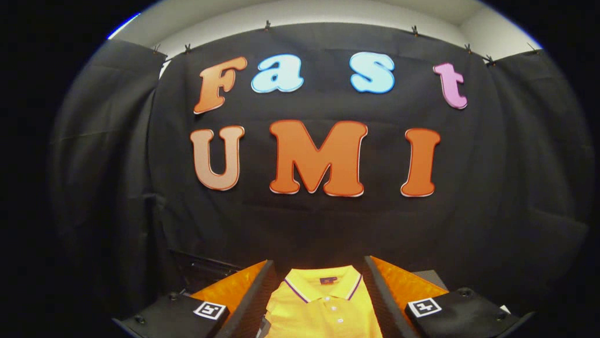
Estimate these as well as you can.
From where the camera is, is the spot at pixel (262, 155) the more distant one compared to the folded yellow polo shirt seen at (324, 326)?
yes
Please determine how far apart the folded yellow polo shirt seen at (324, 326) and the spot at pixel (469, 133) are. [inches] Tell me briefly.
Close to 42.3 inches.
I'd like the distance from the camera to the spot at pixel (469, 133). [inches] Tell me briefly.
Looks like 26.0 inches.
Depth of the spot at pixel (353, 94) from the viewer? [inches] Tell me briefly.
It's roughly 30.8 inches from the lens.
Distance between the spot at pixel (419, 261) and the spot at pixel (262, 155) please
[inches] Tell me briefly.
I'd say 38.3 inches.
From the camera, how far is the spot at pixel (419, 261)? [inches] Tell me briefly.
I'd say 27.8 inches.
Find the distance between the spot at pixel (254, 139) and the camera. [inches] Tell me briefly.
Estimated at 33.6 inches.
